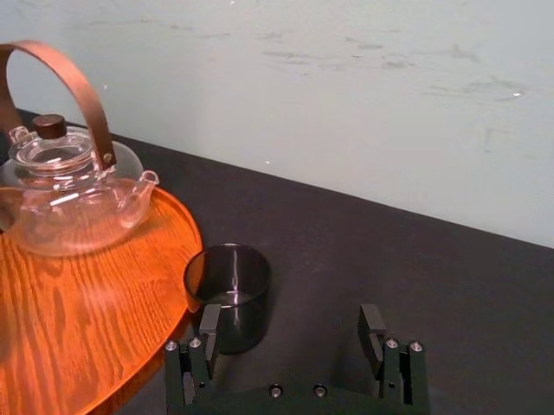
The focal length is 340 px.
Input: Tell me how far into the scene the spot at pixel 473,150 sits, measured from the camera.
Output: 36.8 cm
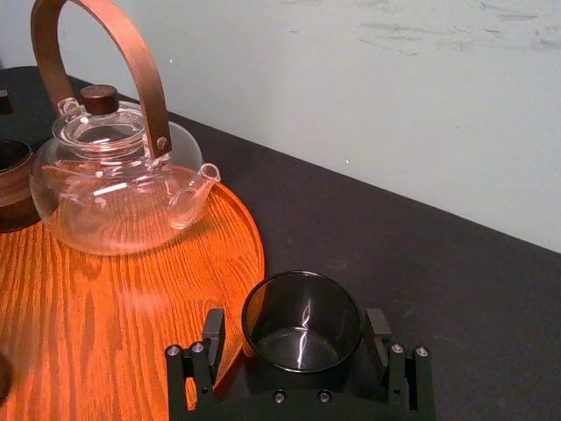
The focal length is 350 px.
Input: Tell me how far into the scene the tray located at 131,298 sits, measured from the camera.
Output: 25.6 cm
